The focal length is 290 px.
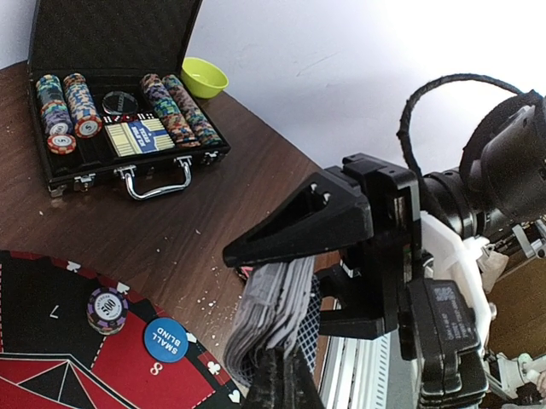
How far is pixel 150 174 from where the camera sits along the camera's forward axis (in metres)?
0.376

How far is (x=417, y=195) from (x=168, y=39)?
1.719 feet

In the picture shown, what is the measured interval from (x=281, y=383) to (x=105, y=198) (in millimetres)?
332

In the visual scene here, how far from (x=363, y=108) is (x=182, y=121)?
1.415ft

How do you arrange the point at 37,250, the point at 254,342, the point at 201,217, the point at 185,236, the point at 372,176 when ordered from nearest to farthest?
the point at 254,342, the point at 372,176, the point at 37,250, the point at 185,236, the point at 201,217

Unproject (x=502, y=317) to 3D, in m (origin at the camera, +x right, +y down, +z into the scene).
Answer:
(2.132, 1.006, 2.073)

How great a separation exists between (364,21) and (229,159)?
43.1 centimetres

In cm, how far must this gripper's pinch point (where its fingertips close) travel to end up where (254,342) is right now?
1.3

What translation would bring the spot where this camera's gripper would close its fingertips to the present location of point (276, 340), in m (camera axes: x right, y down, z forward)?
(-0.003, -0.007, 0.003)

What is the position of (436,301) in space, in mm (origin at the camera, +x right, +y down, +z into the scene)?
(58, 33, 93)

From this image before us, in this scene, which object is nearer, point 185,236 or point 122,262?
point 122,262

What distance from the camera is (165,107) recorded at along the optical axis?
415 mm

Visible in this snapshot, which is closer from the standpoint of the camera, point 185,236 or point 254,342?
point 254,342

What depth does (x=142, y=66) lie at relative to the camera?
43.5 cm

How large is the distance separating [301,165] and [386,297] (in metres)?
0.533

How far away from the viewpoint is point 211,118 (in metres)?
0.549

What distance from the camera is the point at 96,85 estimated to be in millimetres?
371

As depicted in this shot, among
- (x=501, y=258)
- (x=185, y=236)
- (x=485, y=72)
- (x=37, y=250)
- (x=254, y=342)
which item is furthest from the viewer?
(x=501, y=258)

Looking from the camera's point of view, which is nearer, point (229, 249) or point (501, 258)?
point (229, 249)

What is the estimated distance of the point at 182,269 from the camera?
0.331 m

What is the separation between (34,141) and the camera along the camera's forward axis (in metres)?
0.277

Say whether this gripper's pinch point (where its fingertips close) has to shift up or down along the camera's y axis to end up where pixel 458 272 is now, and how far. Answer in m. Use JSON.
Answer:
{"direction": "up", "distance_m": 0.028}

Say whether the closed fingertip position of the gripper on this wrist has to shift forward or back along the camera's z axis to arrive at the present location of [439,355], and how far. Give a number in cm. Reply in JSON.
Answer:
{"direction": "back", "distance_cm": 2.1}

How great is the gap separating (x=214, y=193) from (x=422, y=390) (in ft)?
1.323

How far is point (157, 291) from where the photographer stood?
0.962 feet

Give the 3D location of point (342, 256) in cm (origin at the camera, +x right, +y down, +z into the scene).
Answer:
(4.3, 3.0, 19.8)

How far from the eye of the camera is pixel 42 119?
0.270 meters
